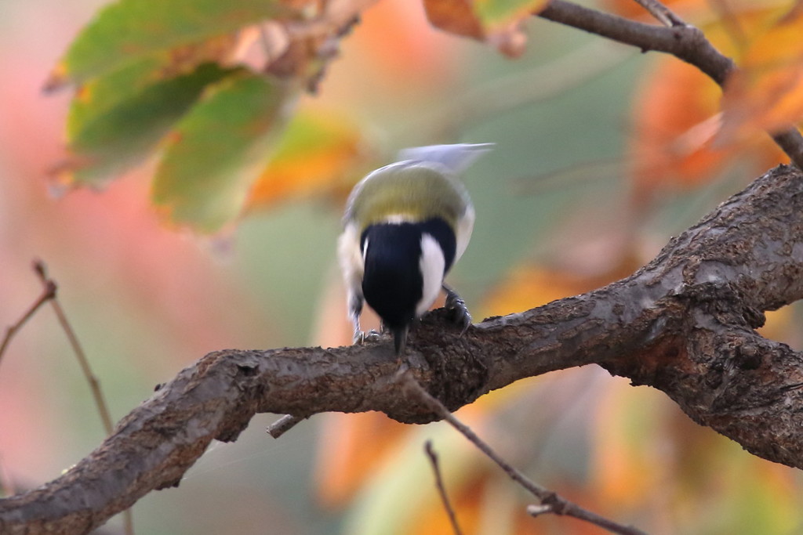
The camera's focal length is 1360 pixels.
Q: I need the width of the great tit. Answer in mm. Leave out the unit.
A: 47
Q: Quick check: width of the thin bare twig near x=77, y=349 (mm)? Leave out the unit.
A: 3
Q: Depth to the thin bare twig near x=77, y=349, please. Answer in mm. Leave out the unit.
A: 422
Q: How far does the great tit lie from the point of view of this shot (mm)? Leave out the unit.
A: 478
